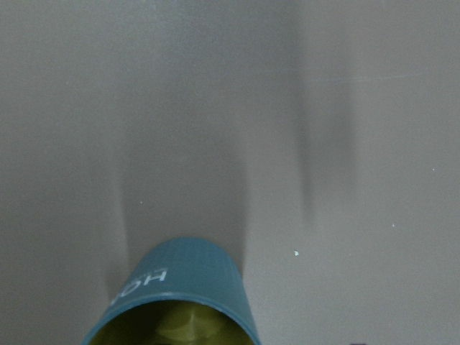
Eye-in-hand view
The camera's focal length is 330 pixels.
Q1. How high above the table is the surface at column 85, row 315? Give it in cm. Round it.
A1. About 0 centimeters.

